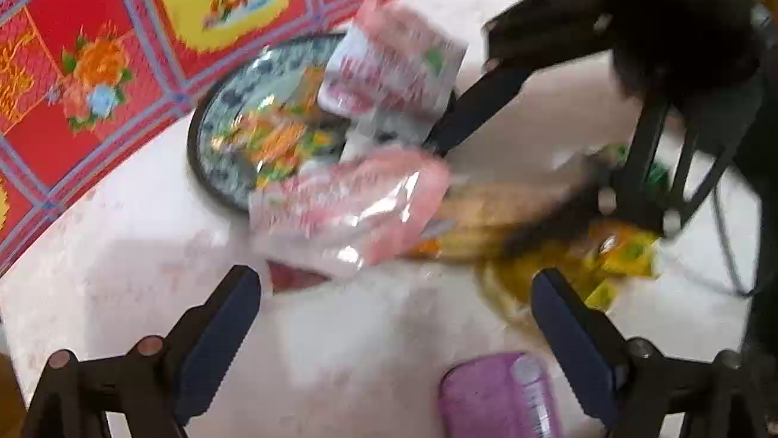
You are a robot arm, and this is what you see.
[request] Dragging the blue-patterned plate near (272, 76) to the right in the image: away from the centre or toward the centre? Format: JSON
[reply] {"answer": "toward the centre"}
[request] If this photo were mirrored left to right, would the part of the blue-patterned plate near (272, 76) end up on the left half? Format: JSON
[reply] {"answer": "no"}
